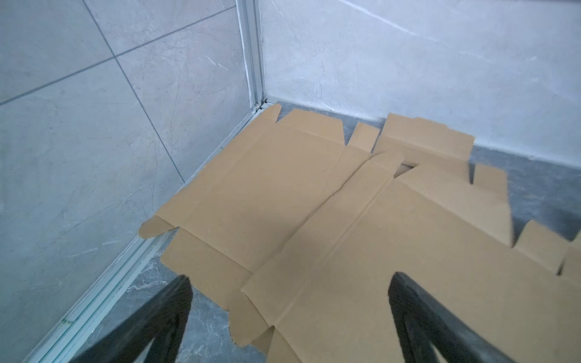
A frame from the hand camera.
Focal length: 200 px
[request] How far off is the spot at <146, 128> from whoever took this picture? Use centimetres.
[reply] 30.1 cm
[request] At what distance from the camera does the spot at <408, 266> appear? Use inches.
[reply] 9.8 in
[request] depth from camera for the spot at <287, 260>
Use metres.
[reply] 0.254 m
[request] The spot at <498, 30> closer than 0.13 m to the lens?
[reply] no
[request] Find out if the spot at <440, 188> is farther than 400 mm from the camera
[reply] no
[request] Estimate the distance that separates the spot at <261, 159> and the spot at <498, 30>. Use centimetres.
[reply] 41.9 cm
